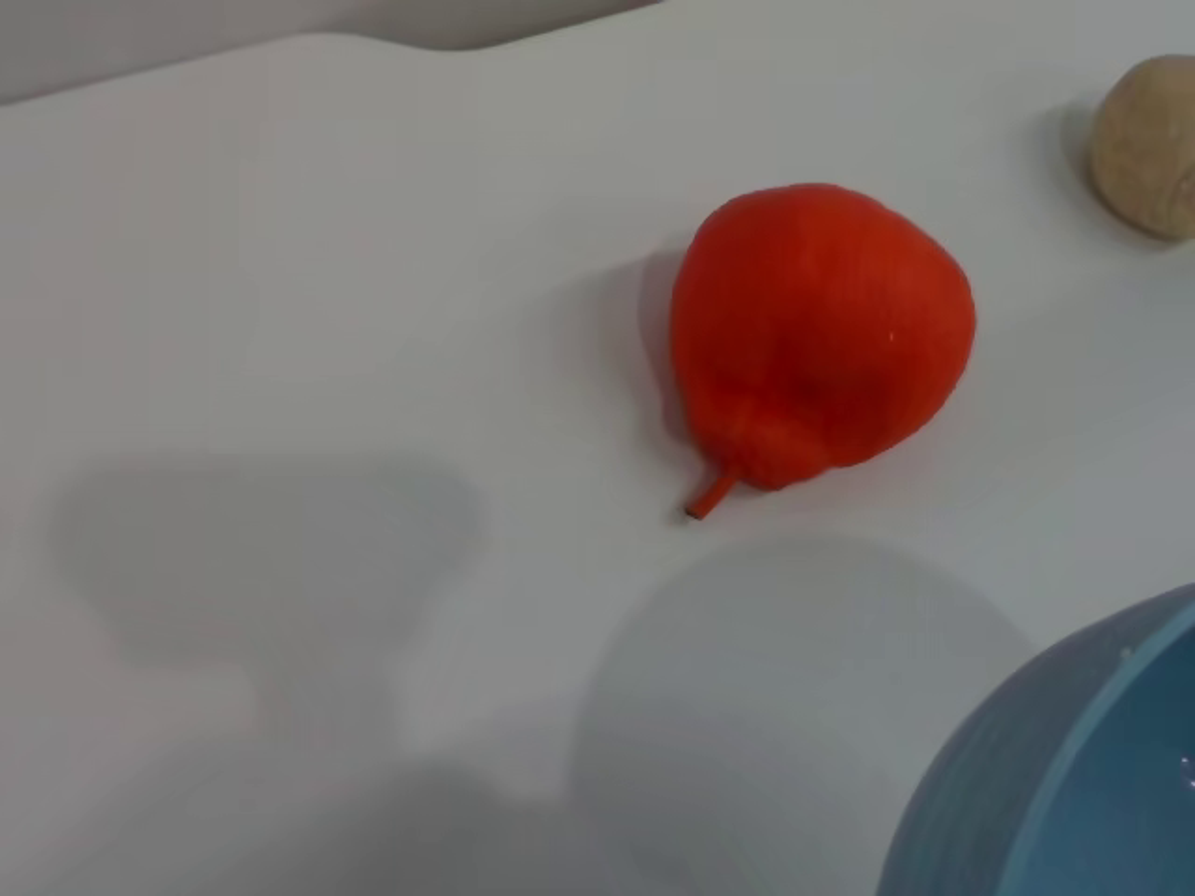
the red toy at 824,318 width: 8.1 centimeters.
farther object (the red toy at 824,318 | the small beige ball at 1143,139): The small beige ball.
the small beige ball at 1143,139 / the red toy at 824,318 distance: 16.4 centimeters.
